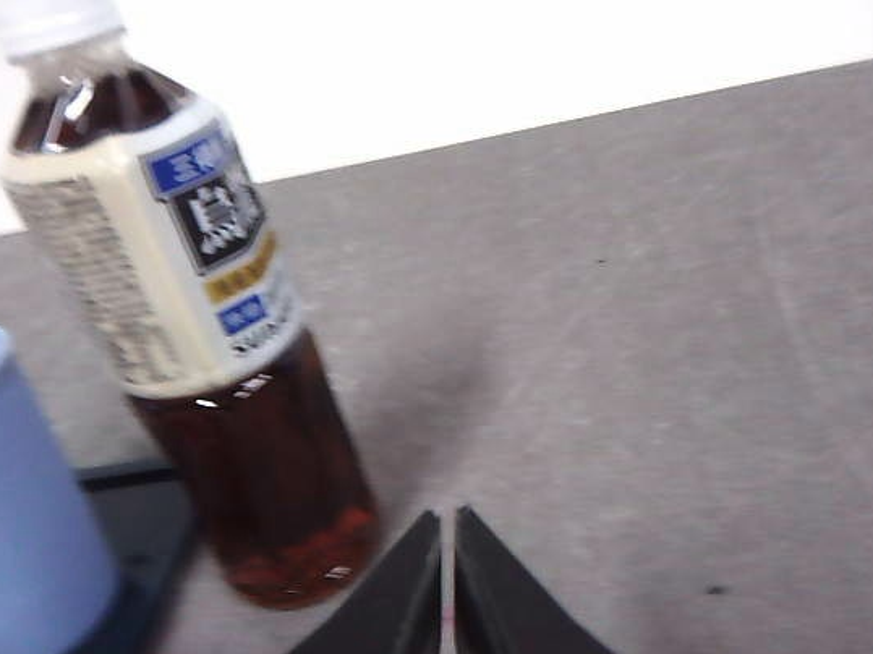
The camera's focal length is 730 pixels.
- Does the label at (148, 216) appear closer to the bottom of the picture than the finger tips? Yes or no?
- No.
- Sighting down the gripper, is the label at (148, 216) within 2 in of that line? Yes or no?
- no
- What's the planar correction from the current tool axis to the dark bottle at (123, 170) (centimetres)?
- You'd move 8.4 cm left and 4.9 cm up.
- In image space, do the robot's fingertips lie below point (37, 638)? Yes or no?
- No.
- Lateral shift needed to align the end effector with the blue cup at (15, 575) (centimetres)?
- Around 14.3 cm left.
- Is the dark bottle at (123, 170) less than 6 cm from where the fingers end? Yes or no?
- no
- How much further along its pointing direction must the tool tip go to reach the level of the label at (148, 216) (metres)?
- 0.093 m ahead.
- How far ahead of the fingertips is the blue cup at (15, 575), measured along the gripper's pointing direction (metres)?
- The blue cup at (15, 575): 0.098 m.
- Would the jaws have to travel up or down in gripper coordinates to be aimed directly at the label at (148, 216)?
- Go up.
